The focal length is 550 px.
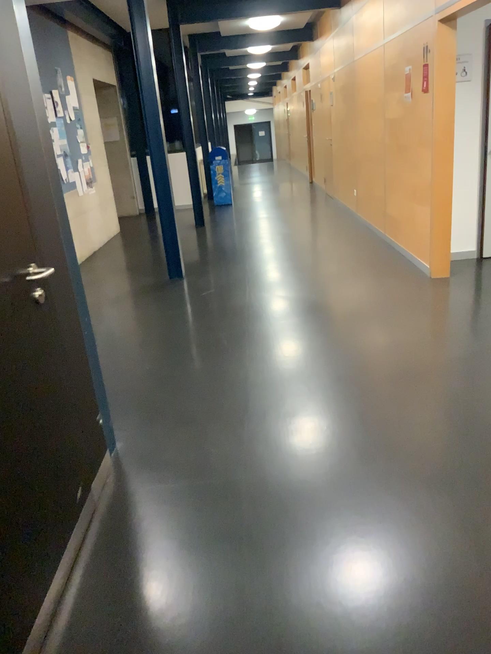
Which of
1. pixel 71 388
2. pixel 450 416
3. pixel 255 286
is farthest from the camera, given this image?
pixel 255 286

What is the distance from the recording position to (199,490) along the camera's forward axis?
7.42 feet

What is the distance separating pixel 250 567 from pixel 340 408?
1.13 meters

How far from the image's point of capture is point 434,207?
453cm

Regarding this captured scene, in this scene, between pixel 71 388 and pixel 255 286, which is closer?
pixel 71 388

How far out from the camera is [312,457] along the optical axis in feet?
7.89

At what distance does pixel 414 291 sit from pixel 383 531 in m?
2.85

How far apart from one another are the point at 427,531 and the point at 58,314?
5.06 feet

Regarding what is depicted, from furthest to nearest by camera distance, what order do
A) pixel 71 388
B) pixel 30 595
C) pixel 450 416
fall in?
pixel 450 416 > pixel 71 388 > pixel 30 595

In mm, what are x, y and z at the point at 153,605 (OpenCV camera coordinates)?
(-287, 903, 1722)

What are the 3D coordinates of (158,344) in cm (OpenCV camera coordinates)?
(-61, 18, 387)

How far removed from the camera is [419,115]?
15.1 ft

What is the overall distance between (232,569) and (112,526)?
541 mm

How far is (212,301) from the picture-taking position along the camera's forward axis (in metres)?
4.67

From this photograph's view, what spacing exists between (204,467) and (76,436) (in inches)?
23.8

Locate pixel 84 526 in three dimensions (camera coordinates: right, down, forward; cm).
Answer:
(-61, 79, 210)

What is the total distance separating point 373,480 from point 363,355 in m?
1.26

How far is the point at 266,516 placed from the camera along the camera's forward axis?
6.78 feet

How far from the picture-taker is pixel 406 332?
3.64 metres

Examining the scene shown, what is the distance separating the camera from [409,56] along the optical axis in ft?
15.2

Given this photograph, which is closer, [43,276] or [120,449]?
[43,276]

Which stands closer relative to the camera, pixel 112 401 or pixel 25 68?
pixel 25 68

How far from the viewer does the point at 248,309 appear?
440cm
